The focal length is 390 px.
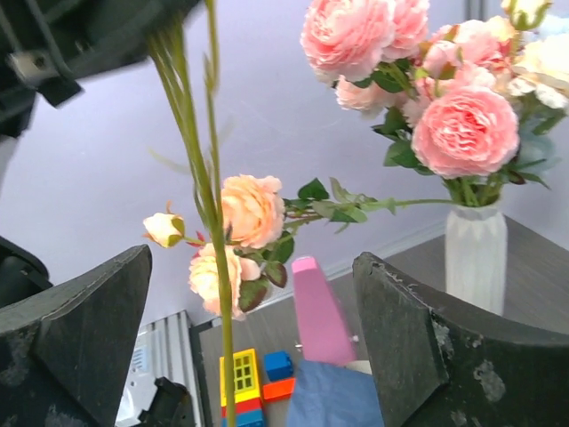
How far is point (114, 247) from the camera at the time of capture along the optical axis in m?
0.73

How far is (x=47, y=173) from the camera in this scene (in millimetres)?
634

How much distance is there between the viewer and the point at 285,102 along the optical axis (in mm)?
712

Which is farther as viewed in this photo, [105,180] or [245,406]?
[105,180]

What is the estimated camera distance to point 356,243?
0.91 meters

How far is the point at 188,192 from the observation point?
2.395ft

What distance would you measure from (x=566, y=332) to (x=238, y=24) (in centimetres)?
70.7

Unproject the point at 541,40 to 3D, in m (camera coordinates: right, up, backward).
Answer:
(0.235, 0.158, -0.366)

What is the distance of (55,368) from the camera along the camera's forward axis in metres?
0.08

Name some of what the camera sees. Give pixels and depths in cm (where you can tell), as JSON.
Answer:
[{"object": "stem", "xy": [228, 339]}, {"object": "white ribbed vase", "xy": [476, 258], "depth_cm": 56.7}]

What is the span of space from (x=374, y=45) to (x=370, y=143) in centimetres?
51.0

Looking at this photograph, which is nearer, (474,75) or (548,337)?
(548,337)

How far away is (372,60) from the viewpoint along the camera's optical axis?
0.32m

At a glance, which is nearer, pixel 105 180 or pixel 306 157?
pixel 105 180

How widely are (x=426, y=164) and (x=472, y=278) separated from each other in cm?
33.1

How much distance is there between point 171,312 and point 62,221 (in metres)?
0.31

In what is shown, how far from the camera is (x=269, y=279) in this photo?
327 mm

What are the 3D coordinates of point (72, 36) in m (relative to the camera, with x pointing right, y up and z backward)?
(-0.094, 0.079, -0.163)
